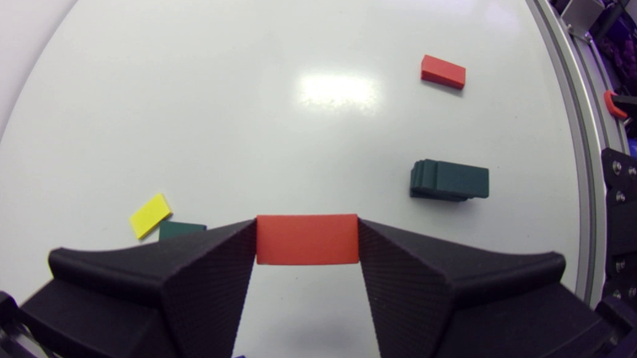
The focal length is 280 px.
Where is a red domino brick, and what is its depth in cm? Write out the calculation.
Pixel: (308, 239)
Opposite edges: (306, 214), (307, 265)
Apparent span = √((307 - 306)² + (265 - 214)²) = 51 px
Actual span ≈ 2.7 cm
Distance from the camera = focal length · actual span / apparent span = 280 · 2.7 / 51 = 14.8 cm
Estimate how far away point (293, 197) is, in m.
0.205
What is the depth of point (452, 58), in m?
0.237
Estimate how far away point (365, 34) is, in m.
0.256
